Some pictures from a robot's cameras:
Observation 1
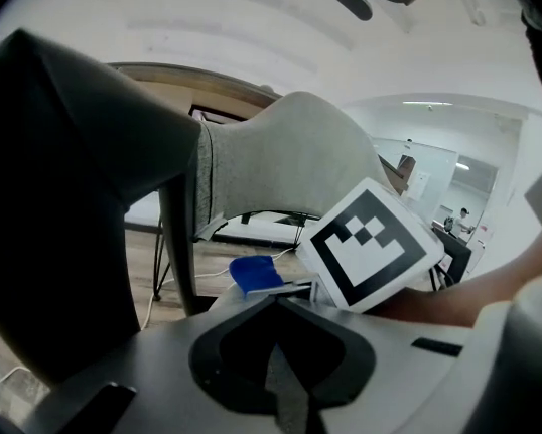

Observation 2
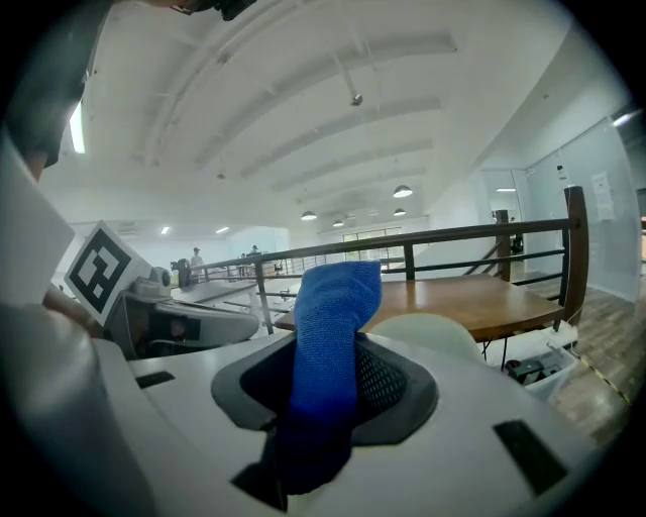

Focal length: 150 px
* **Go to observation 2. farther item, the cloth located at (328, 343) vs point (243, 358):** the cloth located at (328, 343)
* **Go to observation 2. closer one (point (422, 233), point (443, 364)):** point (443, 364)
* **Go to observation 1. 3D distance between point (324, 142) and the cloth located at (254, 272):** 11.4 in
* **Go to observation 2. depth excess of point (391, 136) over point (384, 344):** 109.9 in
